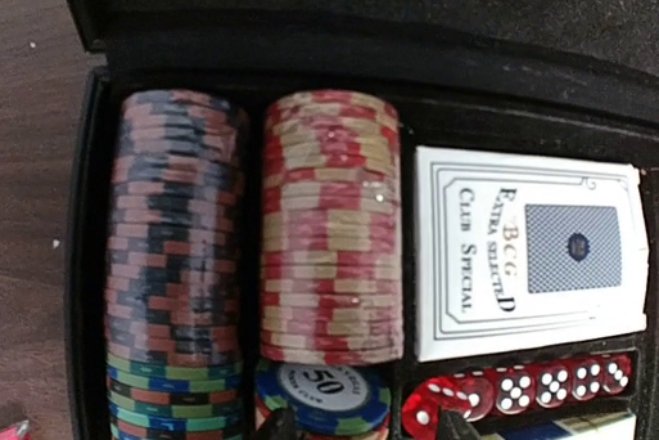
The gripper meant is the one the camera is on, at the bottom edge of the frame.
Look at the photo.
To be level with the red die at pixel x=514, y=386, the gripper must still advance 3 centimeters.
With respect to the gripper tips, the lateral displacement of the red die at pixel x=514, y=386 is 5 centimeters right.
